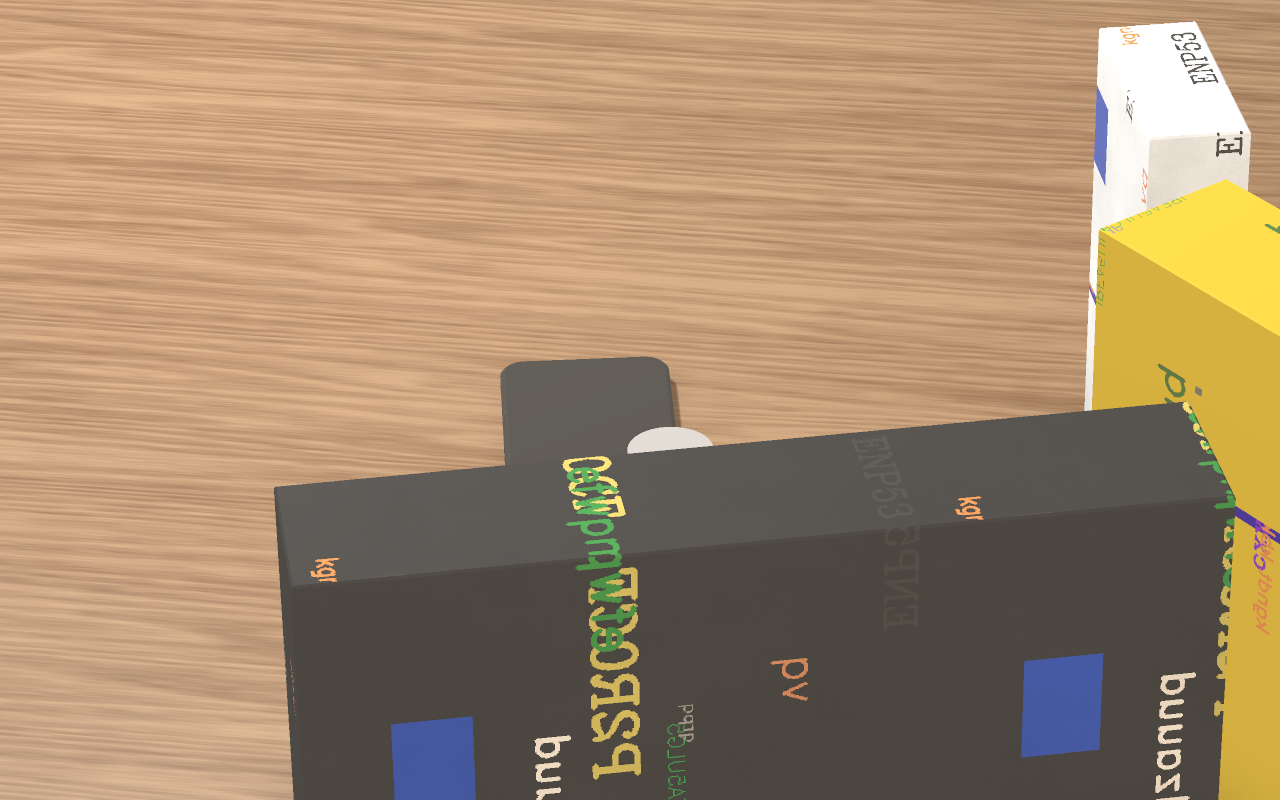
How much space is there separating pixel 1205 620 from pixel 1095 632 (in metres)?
0.04

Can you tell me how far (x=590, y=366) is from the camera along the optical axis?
1.96m

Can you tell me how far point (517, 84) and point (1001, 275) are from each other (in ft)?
0.90

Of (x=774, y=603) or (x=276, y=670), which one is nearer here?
(x=774, y=603)

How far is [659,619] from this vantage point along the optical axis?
1480 mm

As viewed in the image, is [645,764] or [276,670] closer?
[645,764]

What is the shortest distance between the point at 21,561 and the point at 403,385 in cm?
19.0

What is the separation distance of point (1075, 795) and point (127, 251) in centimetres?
66.0

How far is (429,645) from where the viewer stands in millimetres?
1472

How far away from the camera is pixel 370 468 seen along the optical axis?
1909 mm

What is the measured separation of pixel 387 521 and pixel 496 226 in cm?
60.2

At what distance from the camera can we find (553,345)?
198.8 centimetres

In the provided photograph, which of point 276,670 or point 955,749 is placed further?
point 276,670

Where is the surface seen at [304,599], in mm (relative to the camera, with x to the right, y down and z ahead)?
(-101, 60, 1456)

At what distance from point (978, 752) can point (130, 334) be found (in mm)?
589

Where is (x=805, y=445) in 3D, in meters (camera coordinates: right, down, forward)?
(0.052, 0.014, 1.518)

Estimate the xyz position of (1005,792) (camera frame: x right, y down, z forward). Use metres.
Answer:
(0.116, 0.125, 1.534)

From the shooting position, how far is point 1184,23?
1.83 meters

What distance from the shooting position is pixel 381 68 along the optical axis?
2.20m

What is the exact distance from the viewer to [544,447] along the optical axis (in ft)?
6.25

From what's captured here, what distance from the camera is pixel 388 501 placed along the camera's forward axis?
1.49 meters
